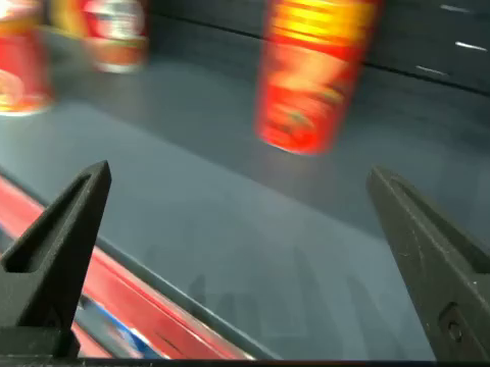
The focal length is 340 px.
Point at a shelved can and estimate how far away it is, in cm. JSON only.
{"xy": [114, 16], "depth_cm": 41.7}
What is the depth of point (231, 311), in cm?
23.1
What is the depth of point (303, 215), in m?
0.29
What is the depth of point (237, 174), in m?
0.32
